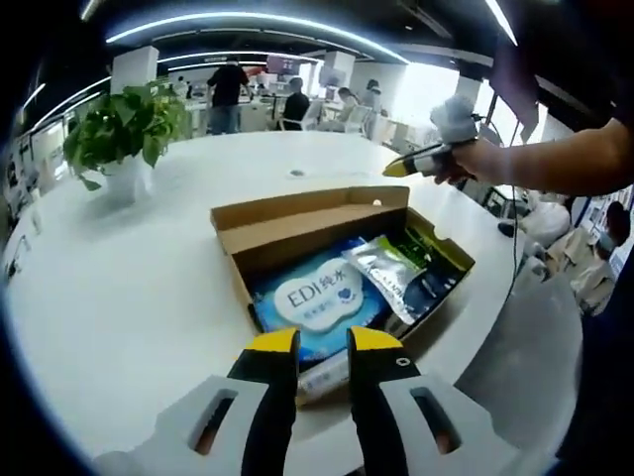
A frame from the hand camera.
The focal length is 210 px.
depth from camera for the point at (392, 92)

178.6 inches

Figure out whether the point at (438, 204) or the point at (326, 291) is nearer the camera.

The point at (326, 291)

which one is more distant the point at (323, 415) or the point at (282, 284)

The point at (282, 284)

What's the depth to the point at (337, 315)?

8.6 inches

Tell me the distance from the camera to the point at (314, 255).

10.5 inches

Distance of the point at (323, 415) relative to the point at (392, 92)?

247.6 inches

